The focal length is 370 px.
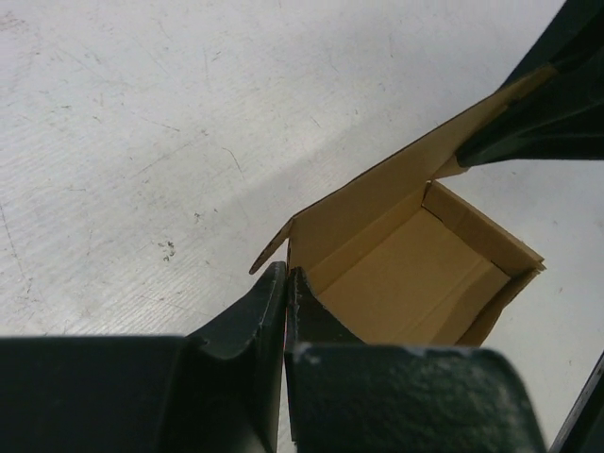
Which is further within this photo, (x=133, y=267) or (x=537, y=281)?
(x=537, y=281)

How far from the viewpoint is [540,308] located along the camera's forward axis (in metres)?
0.279

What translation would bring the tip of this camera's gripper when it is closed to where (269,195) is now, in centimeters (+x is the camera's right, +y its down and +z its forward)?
(-1.5, -4.0, 9.2)

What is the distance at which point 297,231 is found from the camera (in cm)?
15.2

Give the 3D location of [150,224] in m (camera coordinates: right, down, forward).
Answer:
(-0.087, -0.004, 0.215)

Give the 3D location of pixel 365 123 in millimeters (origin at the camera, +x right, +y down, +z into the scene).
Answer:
(50, -81, 280)

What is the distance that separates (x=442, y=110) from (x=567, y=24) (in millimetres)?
164

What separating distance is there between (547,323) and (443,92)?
201mm

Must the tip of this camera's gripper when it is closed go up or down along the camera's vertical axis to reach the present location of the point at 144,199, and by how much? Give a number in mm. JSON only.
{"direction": "up", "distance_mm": 35}

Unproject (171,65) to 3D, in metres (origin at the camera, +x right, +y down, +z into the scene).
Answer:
(-0.086, -0.111, 0.247)

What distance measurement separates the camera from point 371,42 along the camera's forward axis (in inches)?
12.01

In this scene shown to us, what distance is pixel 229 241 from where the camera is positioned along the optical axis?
0.740 ft

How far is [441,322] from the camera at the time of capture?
0.786 ft

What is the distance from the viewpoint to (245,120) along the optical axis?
251 millimetres

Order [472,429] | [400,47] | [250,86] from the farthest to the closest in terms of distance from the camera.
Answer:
[400,47]
[250,86]
[472,429]

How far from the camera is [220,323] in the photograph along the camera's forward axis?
87mm

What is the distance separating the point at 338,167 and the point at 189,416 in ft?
0.781

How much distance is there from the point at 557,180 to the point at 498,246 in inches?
5.00

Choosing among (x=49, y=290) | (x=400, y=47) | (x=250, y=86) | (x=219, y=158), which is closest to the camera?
(x=49, y=290)

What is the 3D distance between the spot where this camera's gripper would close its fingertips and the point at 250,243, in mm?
84

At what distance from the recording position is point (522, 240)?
29.2 cm

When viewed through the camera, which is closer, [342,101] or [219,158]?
[219,158]

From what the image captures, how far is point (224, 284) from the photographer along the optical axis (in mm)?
217

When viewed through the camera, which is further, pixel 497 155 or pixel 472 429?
pixel 497 155

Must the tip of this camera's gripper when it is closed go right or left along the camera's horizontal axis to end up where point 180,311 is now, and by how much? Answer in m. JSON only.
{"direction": "left", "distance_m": 0.062}

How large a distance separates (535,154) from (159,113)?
0.216m
